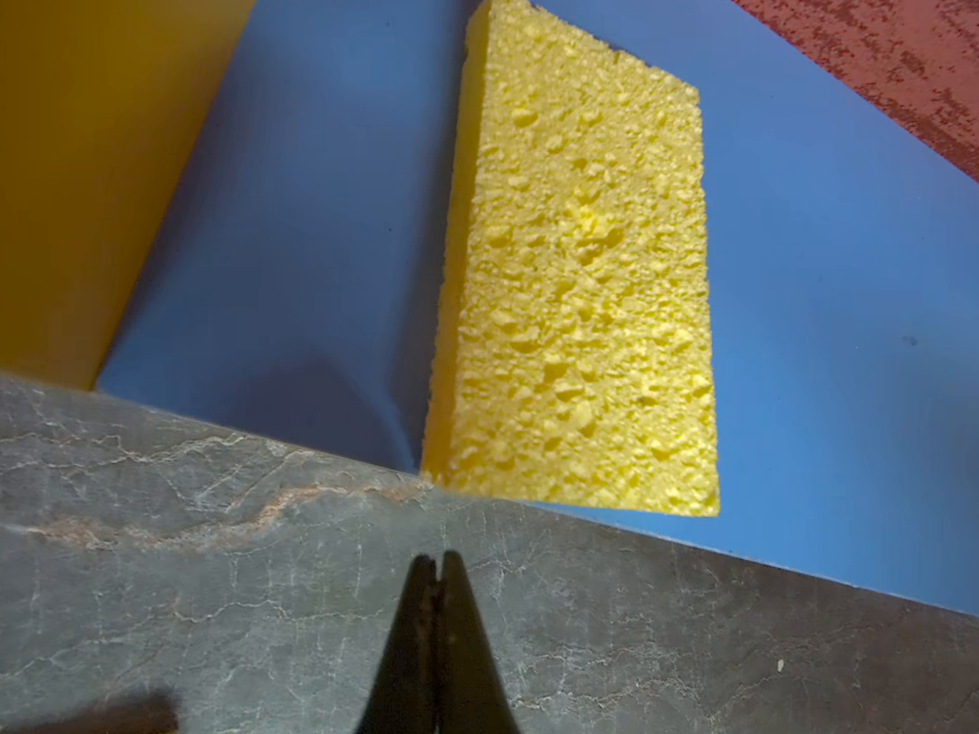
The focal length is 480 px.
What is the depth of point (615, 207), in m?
0.129
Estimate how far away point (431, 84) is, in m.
0.135
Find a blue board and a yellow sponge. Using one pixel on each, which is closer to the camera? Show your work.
Blue board: pixel (921, 371), depth: about 19.6 cm
Yellow sponge: pixel (572, 377), depth: about 11.2 cm
Depths: 11.2 < 19.6
Closer: yellow sponge
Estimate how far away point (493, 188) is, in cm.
11.6
